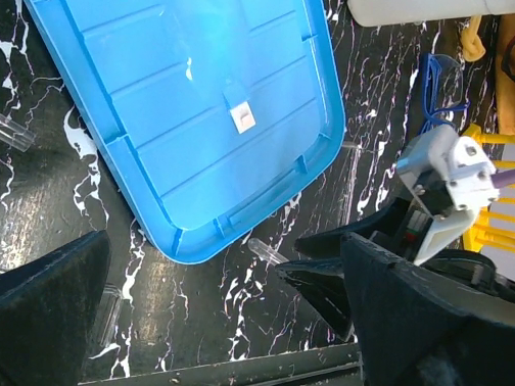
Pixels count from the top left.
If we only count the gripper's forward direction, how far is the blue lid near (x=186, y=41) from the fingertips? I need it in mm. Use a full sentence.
Moving straight along its axis, the tool tip reaches the level of the blue lid near (x=186, y=41) after 190 millimetres.

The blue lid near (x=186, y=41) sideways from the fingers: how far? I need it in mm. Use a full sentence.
The TCP must translate sideways to align with the blue lid near (x=186, y=41), by 30 millimetres left.

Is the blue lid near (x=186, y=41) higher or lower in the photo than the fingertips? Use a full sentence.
In the photo, the blue lid near (x=186, y=41) appears higher than the fingertips.

